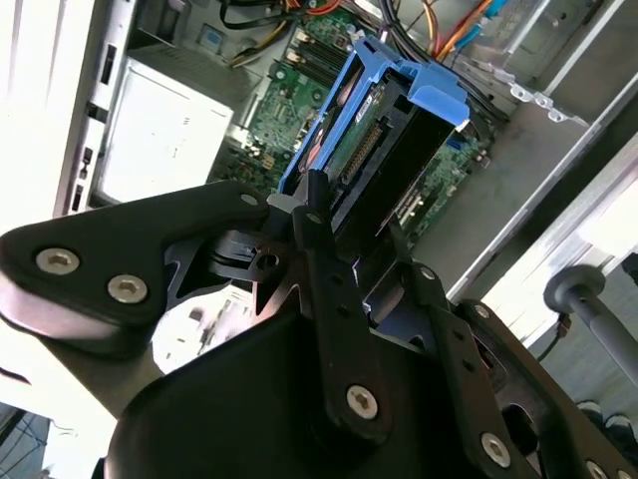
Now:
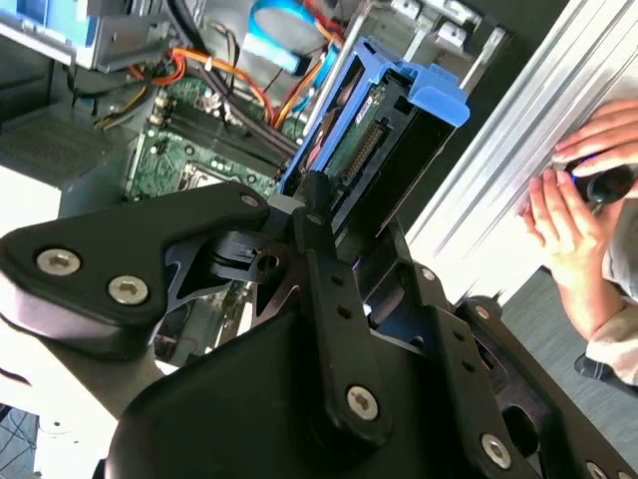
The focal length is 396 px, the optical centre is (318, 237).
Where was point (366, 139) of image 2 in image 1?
moved
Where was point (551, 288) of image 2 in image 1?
hidden
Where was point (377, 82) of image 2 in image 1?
moved
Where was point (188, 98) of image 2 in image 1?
[327, 36]
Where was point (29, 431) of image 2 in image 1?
[37, 428]
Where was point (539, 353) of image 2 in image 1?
[564, 351]
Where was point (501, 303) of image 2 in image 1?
[605, 273]
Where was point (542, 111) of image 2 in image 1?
out of view
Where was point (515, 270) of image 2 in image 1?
[627, 236]
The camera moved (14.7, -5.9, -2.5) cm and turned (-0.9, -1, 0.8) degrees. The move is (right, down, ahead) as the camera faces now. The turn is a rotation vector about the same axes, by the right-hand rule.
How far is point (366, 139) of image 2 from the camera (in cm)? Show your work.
Match in image 1: it moved, so can't triangulate
Estimated depth ≈ 13.7 cm
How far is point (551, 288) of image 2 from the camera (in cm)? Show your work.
Match in image 1: hidden, so can't triangulate
Estimated depth ≈ 161.3 cm
